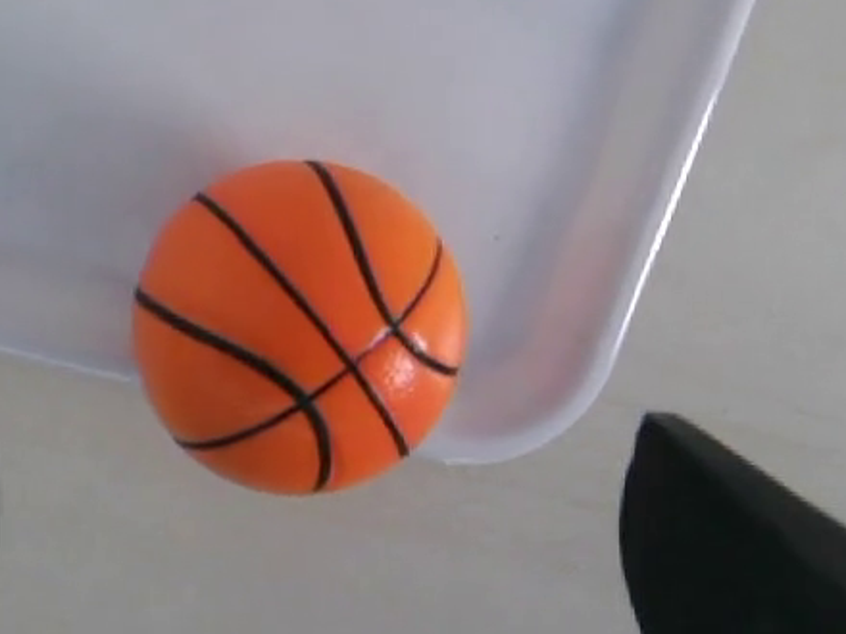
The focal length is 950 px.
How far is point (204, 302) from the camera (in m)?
0.148
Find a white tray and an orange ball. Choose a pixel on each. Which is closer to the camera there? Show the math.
White tray: pixel (0, 31), depth: about 18.7 cm
Orange ball: pixel (298, 327), depth: about 14.3 cm
Compare the depths: 14.3 < 18.7
Closer: orange ball
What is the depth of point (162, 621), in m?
0.213
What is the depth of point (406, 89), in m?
0.197
